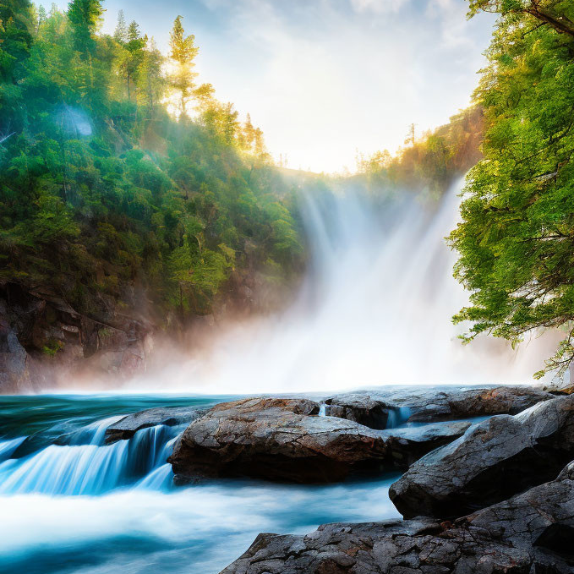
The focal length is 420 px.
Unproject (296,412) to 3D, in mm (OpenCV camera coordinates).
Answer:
(176, 2397, 8113)

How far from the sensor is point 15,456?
8.61m

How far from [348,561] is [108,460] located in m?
6.37

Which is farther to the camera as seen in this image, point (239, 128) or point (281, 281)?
point (239, 128)

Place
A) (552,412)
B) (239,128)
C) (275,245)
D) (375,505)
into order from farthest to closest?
(239,128) > (275,245) > (375,505) > (552,412)

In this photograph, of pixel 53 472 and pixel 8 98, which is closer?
pixel 53 472

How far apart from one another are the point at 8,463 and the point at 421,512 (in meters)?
7.79

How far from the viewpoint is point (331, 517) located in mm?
6288

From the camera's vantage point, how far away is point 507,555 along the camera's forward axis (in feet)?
10.6

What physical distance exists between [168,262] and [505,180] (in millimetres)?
22411

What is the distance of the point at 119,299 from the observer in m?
23.1

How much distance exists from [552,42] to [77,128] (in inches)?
993

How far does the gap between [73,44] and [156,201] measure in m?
13.1

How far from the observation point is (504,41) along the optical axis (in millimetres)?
8482

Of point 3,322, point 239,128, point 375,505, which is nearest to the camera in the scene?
point 375,505

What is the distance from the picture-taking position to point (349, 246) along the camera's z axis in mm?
41130

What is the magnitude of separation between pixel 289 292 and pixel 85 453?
26.9m

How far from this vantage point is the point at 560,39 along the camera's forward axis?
6.18 meters

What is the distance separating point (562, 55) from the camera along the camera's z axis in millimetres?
6357

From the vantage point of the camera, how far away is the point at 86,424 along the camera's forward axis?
981 cm

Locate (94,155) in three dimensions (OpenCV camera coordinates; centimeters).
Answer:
(-1143, -783, 2480)

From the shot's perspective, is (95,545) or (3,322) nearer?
(95,545)

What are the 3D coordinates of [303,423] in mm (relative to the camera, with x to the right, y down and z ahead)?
(281, 2273, 7123)
